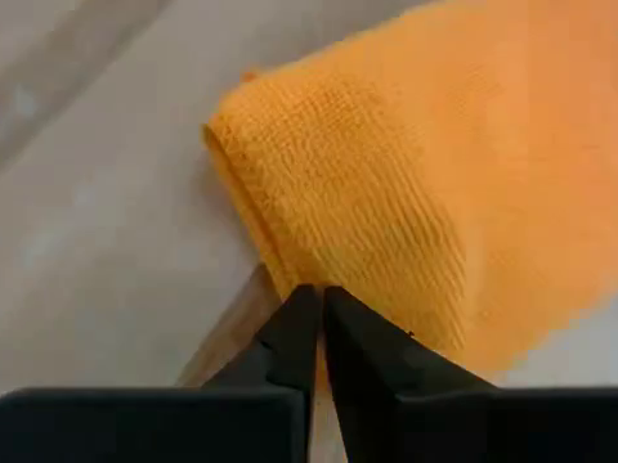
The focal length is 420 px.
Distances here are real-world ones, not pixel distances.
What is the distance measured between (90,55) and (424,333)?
0.122 metres

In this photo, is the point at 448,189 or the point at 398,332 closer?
the point at 398,332

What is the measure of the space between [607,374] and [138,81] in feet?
0.613

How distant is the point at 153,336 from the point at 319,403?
49mm

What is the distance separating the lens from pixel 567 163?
0.139 meters

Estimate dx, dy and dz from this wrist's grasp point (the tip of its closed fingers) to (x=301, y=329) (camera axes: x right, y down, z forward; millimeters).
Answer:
(-5, -2, -32)

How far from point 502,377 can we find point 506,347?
25 mm

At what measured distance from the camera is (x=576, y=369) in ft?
0.493

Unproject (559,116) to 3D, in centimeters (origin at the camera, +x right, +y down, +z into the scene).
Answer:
(8.2, -3.8, 14.2)

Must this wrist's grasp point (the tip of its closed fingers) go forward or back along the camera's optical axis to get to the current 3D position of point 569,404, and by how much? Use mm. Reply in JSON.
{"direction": "back", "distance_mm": 73}

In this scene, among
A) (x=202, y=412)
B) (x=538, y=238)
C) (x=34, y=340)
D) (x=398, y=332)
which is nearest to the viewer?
(x=202, y=412)

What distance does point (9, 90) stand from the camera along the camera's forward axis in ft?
0.358

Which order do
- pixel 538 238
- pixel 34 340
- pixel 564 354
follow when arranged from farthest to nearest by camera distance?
1. pixel 564 354
2. pixel 538 238
3. pixel 34 340

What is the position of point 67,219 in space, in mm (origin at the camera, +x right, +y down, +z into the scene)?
(-65, -3, 107)

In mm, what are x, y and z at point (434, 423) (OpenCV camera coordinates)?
(14, 21, 46)

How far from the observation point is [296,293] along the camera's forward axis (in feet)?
0.319

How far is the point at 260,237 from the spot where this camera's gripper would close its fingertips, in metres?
0.025

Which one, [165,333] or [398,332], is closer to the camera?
[398,332]

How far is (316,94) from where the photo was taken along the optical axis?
11.3cm

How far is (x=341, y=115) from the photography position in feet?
0.370

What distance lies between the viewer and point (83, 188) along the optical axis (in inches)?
4.33

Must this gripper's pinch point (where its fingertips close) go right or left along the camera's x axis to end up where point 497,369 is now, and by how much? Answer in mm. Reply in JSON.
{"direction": "right", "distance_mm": 50}

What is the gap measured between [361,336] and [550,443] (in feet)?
0.132

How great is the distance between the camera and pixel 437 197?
11.2cm

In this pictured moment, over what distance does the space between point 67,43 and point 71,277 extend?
0.068 metres

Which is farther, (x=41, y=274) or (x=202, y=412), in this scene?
(x=41, y=274)

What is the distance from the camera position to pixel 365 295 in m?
0.110
